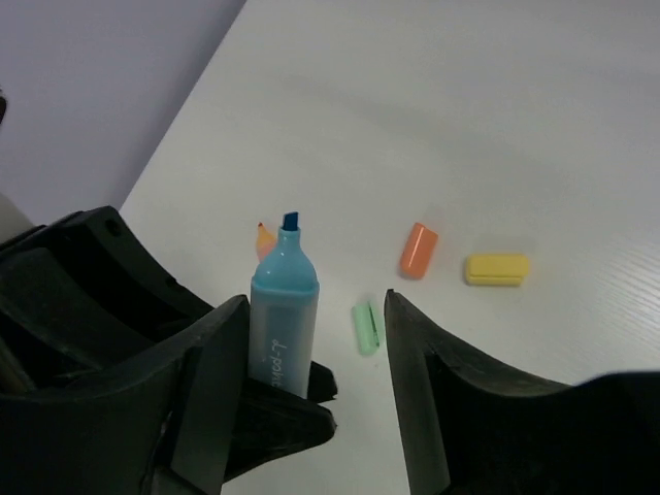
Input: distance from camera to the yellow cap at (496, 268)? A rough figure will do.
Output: 298 millimeters.
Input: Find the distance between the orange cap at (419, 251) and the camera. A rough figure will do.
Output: 328 millimeters.
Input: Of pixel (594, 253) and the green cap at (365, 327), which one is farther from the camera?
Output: The green cap at (365, 327).
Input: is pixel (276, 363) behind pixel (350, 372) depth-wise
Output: No.
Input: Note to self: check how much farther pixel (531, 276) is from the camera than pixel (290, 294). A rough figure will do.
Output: 164 millimeters.
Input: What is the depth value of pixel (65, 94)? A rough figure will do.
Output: 487 millimeters.
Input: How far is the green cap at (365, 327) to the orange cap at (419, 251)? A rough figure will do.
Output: 76 millimeters.
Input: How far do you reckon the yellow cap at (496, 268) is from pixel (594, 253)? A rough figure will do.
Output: 66 millimeters.
